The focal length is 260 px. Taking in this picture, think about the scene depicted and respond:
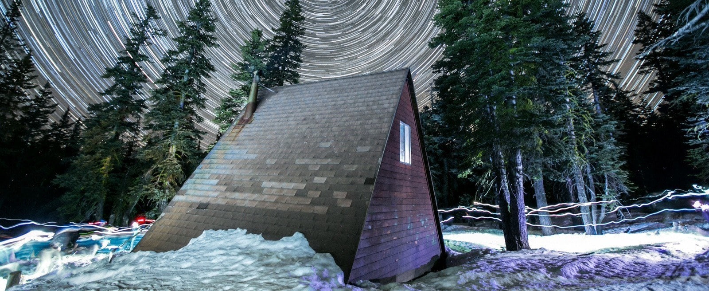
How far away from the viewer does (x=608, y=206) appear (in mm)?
18078

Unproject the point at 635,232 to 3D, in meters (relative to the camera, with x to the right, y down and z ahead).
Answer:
(16.69, 5.15, 15.55)

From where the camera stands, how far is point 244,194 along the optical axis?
7.01m

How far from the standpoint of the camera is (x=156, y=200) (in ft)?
53.2

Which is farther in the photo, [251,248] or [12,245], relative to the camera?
[12,245]

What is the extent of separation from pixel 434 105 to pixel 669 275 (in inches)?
851

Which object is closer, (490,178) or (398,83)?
(398,83)

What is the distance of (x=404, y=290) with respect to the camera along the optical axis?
166 inches

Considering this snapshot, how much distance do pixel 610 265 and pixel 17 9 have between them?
40663mm

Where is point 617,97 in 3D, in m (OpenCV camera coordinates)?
(22.94, -4.19, 22.77)

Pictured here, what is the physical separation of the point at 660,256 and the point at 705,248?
7.74 feet

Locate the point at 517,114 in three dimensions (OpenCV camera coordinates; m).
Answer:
(6.44, -1.21, 10.30)

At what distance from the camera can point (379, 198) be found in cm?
628

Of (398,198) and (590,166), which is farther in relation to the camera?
(590,166)

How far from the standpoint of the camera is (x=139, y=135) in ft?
59.2

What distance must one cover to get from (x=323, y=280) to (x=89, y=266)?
476 cm

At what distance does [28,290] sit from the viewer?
389 cm

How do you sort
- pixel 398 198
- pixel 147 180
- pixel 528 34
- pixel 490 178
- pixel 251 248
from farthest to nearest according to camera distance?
1. pixel 147 180
2. pixel 490 178
3. pixel 528 34
4. pixel 398 198
5. pixel 251 248

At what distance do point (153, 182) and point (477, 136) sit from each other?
20.1m

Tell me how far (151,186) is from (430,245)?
55.6 feet

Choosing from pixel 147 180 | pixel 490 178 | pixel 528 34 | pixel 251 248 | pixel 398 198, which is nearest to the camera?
pixel 251 248

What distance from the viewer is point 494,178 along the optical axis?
11.1 m

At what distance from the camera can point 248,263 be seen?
4676mm
